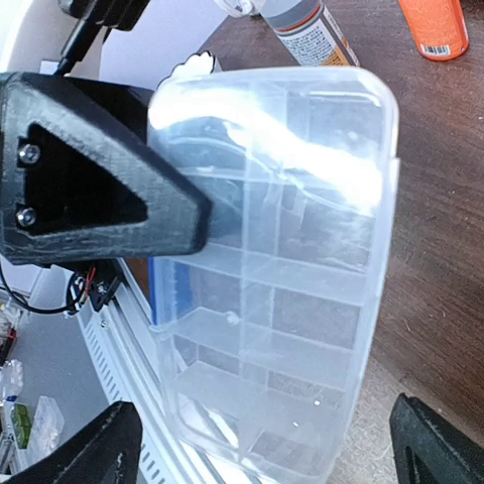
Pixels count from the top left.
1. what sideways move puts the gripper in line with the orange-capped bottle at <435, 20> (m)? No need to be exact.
Maybe 0.14 metres to the right.
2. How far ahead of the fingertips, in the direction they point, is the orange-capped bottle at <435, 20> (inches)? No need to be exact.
Something like 8 inches.
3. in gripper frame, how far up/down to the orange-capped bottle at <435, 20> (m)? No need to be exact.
The gripper should go 0.17 metres up.
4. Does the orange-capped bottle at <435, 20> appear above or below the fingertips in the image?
The orange-capped bottle at <435, 20> appears above the fingertips in the image.
